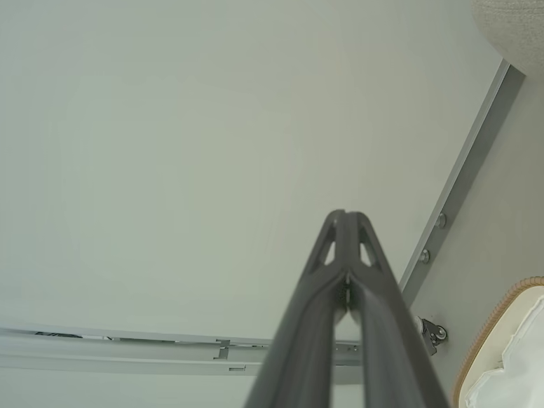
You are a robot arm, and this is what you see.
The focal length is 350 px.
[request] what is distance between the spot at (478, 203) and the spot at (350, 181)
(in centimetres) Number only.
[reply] 28.6
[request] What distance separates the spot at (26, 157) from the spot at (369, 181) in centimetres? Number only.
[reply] 61.2
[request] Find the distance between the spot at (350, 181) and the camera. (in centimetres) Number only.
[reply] 68.5
